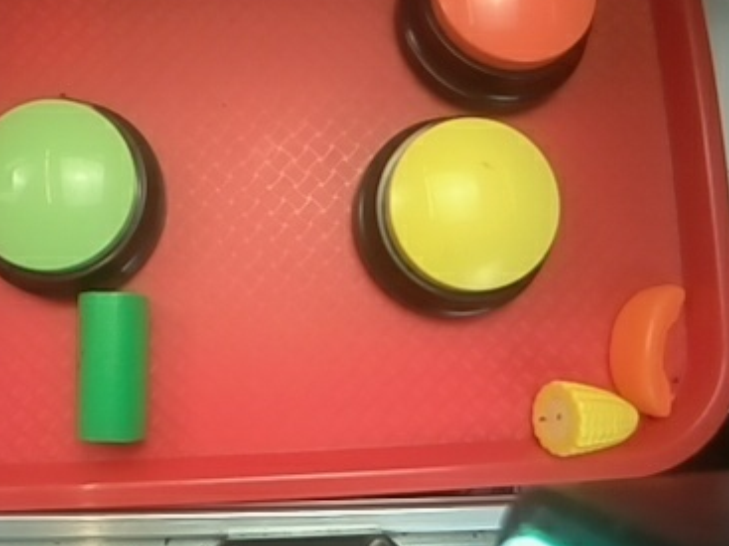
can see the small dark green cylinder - YES.
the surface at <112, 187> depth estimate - 25.9 cm.
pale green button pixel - <52, 185>
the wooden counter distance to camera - Not in the image.
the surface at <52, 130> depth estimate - 25.8 cm.
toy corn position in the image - <583, 417>
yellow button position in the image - <469, 205>
